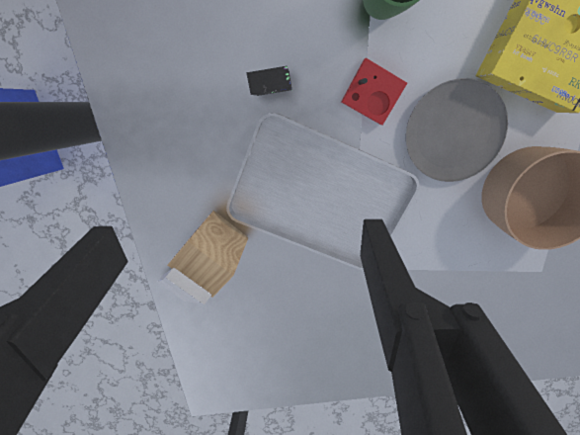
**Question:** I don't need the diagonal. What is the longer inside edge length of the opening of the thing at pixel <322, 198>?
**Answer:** 22.3 centimeters.

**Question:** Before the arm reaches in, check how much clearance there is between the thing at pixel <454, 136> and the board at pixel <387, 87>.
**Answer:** 2.5 centimeters.

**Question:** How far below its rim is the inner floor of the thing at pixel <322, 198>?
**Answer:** 1.5 centimeters.

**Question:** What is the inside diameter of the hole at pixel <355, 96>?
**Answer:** 1.0 centimeters.

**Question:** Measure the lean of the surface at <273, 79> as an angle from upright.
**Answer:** 90°.

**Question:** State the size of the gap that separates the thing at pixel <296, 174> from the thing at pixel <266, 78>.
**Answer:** 2.3 centimeters.

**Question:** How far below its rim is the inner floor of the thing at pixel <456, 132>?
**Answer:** 0.8 centimeters.

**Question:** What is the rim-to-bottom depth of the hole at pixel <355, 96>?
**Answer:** 0.7 centimeters.

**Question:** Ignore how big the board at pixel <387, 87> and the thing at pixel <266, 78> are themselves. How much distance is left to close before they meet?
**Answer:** 6.4 centimeters.

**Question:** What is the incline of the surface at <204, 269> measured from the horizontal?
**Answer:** 0°.

